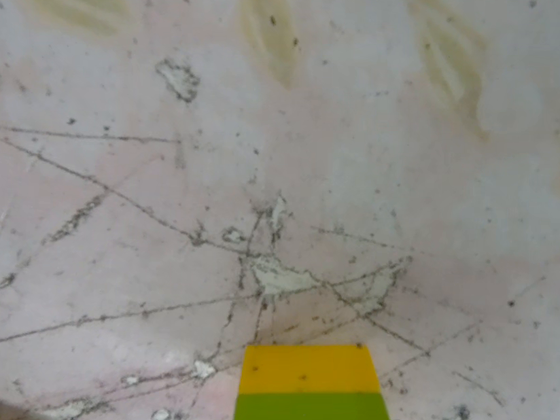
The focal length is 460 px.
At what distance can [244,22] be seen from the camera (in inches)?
3.96

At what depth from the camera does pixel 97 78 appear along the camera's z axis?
10.4 cm

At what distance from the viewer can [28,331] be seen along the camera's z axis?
11.8cm

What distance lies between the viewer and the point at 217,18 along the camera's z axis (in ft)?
0.33

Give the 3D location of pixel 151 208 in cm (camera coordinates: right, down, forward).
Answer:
(-3.0, 0.0, 11.0)

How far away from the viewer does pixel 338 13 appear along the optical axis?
10.0 cm

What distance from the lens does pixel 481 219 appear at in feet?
0.36

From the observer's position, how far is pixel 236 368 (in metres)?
0.12

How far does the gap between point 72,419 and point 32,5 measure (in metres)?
0.10

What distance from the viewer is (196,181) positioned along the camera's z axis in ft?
0.36

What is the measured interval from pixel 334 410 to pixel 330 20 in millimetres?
79

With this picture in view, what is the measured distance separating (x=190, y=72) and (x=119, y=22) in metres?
0.02

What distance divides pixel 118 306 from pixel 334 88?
0.07 m

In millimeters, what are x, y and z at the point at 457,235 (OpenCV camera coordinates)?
(44, 6, 111)

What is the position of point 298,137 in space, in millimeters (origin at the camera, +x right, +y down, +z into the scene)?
(5, -16, 106)

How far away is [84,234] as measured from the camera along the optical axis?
112mm

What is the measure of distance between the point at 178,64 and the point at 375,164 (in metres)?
0.05

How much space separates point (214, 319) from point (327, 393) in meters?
0.03
